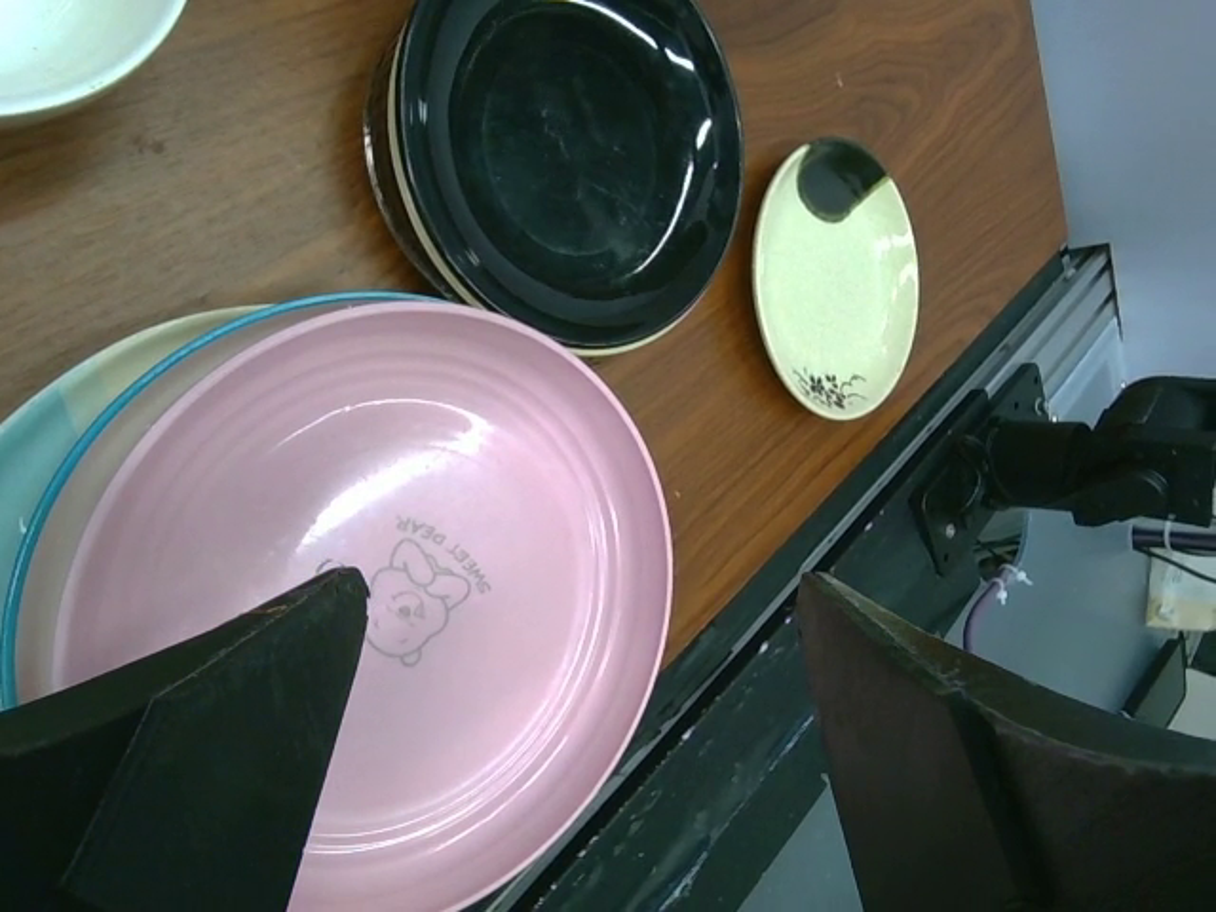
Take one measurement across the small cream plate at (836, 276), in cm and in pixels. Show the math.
Actual size ≈ 15.0 cm
Edges: (836, 139), (836, 420)
Size in the image = 420 − 139 = 281 px
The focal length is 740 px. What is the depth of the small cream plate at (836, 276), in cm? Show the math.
Distance from the camera = focal length × actual size ÷ size in the image = 740 × 15.0 ÷ 281 = 39.5 cm
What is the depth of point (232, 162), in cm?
22.8
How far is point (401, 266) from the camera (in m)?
0.265
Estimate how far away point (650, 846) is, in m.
0.356
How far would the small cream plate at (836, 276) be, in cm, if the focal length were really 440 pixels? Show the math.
Distance from the camera = focal length × actual size ÷ size in the image = 440 × 15.0 ÷ 281 = 23.5 cm
